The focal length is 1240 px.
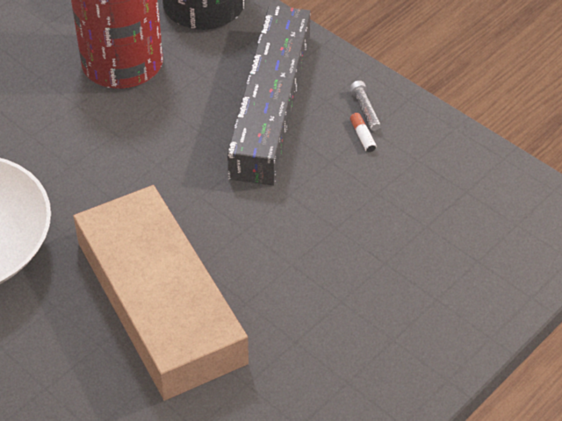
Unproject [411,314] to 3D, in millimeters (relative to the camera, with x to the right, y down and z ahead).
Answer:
(110, 88, 1043)

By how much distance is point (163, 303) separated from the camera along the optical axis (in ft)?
3.281

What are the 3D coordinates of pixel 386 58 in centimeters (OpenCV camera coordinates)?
(20.1, -29.0, 236.0)

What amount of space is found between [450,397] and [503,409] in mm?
901

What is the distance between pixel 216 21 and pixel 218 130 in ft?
0.466

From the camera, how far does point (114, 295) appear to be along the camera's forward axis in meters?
1.018

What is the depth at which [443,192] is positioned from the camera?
1.133 meters

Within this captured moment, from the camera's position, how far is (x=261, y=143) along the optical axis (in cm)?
112.1

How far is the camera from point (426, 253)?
1087 mm

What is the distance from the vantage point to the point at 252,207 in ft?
3.674

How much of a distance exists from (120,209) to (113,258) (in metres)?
0.054

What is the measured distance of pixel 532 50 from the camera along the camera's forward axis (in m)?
2.376

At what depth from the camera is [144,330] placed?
983mm

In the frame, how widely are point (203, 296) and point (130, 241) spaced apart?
0.086 m

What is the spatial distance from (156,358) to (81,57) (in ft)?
1.229

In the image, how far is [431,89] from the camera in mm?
2305

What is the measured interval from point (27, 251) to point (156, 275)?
0.126 metres

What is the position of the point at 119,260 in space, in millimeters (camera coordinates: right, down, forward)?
(-134, 42, 1028)
